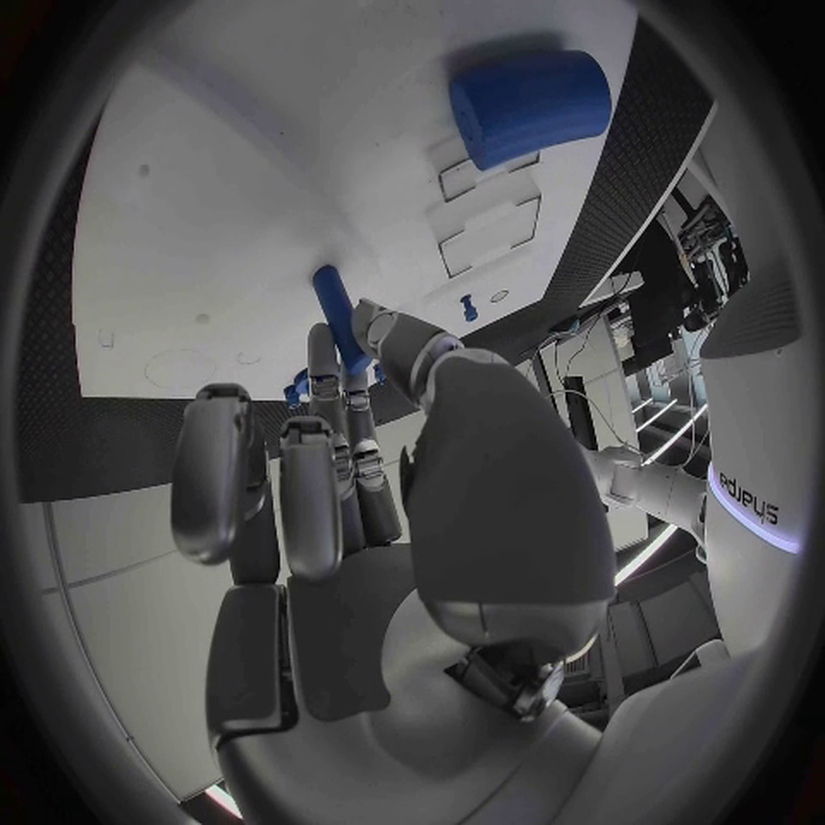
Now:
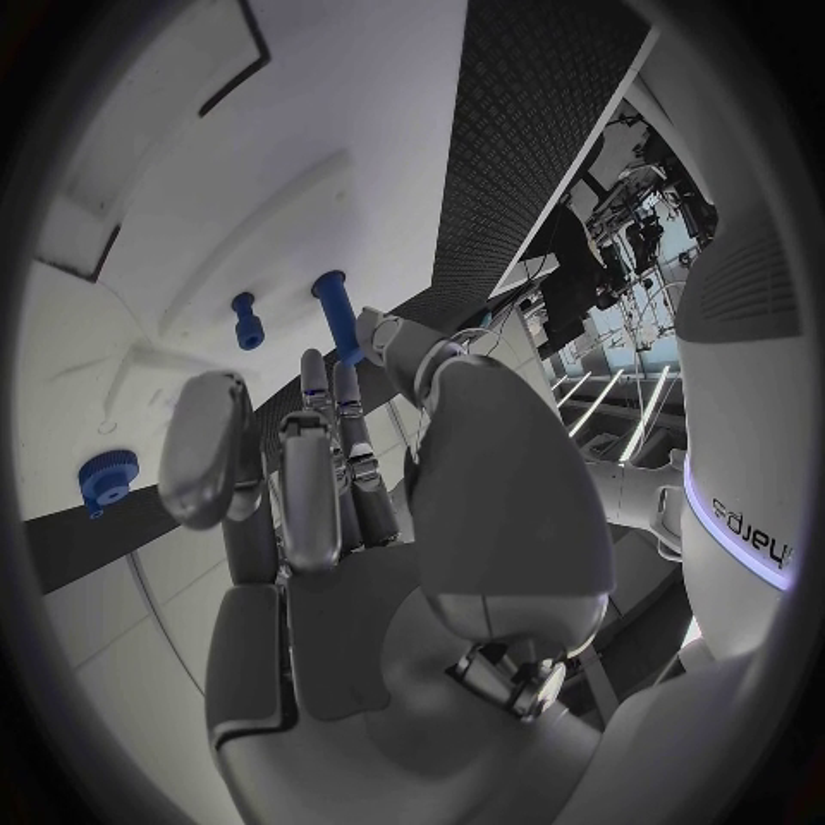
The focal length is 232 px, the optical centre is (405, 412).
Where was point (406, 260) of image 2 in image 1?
[533, 282]
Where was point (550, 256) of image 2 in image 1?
[636, 274]
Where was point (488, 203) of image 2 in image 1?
[583, 252]
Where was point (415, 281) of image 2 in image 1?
[533, 293]
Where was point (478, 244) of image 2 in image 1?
[575, 273]
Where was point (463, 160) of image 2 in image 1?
[571, 236]
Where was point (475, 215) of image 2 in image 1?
[574, 259]
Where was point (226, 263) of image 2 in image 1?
[468, 276]
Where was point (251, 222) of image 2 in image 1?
[486, 263]
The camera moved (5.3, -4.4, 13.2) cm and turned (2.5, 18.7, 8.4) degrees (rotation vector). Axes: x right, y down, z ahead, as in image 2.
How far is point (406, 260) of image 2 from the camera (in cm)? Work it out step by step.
Same point in image 1: (533, 282)
Lens distortion: too large to triangulate
Estimated depth ≈ 16.6 cm
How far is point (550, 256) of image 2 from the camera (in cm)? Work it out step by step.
Same point in image 1: (636, 274)
Lens distortion: too large to triangulate
Estimated depth ≈ 56.0 cm
